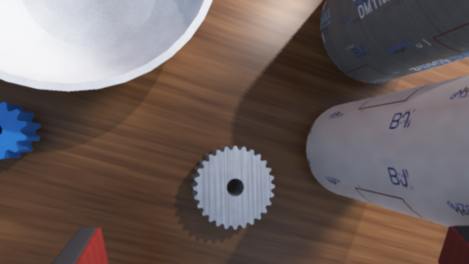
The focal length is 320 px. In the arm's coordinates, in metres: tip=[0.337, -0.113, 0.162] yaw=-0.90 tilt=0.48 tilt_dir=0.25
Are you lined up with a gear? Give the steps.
Gear: at (244, 192)
Where the gripper would land: (227, 200)
Error right in the image ≈ 0.008 m
Error up in the image ≈ 0.004 m
Image right, in the arm's axes = (cos(yaw), sin(yaw)) = (cos(-0.90), sin(-0.90)) = (0.622, -0.783)
Image up, in the arm's axes = (-sin(yaw), cos(yaw)) = (0.783, 0.622)
Move = error right × image right + error up × image up = 0.008 × (0.622, -0.783) + 0.004 × (0.783, 0.622) = (0.008, -0.004) m
Target = tip + move = (0.337, -0.113) + (0.008, -0.004) = (0.345, -0.117) m
Distance to move = √(0.008² + (-0.004)²) = 0.009 m
Lined up (within 0.02 m)? 0.009 < 0.02, so yes
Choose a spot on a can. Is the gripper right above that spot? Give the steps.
Can: at (399, 151)
Where the gripper would land: (227, 200)
Error right in the image ≈ 0.048 m
Error up in the image ≈ 0.025 m
Image right, in the arm's axes = (cos(yaw), sin(yaw)) = (cos(-0.90), sin(-0.90)) = (0.622, -0.783)
Image up, in the arm's axes = (-sin(yaw), cos(yaw)) = (0.783, 0.622)
Move = error right × image right + error up × image up = 0.048 × (0.622, -0.783) + 0.025 × (0.783, 0.622) = (0.049, -0.022) m
Target = tip + move = (0.337, -0.113) + (0.049, -0.022) = (0.386, -0.135) m
Distance to move = √(0.049² + (-0.022)²) = 0.054 m
Lined up (within 0.02 m)? 0.054 ≥ 0.02, so no
